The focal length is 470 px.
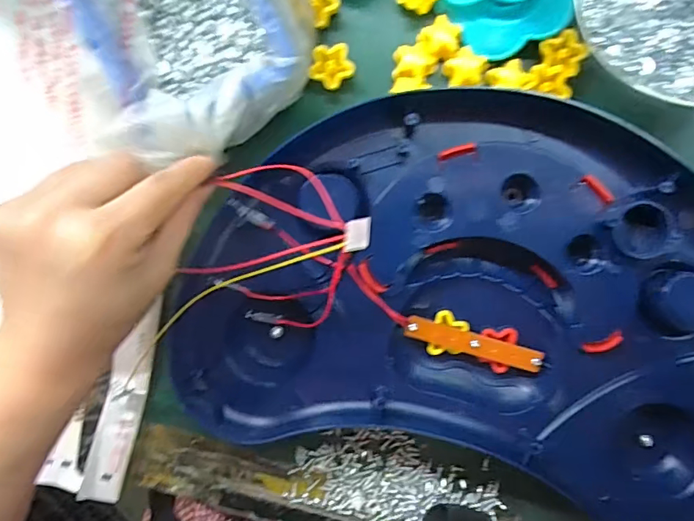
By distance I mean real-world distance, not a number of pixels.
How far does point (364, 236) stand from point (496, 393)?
0.134 meters

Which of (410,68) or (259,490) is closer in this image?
(410,68)

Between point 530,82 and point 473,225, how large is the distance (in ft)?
0.316

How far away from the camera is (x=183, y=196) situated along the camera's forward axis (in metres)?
0.232

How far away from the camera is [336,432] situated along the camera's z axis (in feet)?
1.027

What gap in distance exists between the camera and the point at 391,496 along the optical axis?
1.009 feet

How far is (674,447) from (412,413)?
15.8 centimetres

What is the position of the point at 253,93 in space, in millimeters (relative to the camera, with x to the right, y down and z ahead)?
(-51, -91, 258)

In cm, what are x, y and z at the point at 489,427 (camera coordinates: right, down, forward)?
(8.6, 9.9, 27.5)

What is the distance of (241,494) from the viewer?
315 millimetres

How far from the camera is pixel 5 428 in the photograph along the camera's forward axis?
0.222m

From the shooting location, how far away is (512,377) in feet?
0.907

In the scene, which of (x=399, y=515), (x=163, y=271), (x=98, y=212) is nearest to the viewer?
(x=98, y=212)

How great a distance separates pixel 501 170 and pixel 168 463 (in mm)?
292

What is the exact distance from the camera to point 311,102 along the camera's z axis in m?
0.296

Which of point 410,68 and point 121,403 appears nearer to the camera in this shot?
point 410,68

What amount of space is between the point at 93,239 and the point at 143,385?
0.165 metres

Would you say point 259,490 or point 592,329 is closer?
point 592,329

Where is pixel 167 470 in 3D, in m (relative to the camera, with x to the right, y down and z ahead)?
(-0.123, 0.144, 0.327)

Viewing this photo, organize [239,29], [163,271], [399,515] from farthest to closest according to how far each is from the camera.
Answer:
1. [399,515]
2. [239,29]
3. [163,271]

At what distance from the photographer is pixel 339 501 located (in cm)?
31.2

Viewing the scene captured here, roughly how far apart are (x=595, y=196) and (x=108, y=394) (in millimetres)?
328

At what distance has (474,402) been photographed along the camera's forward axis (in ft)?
0.913
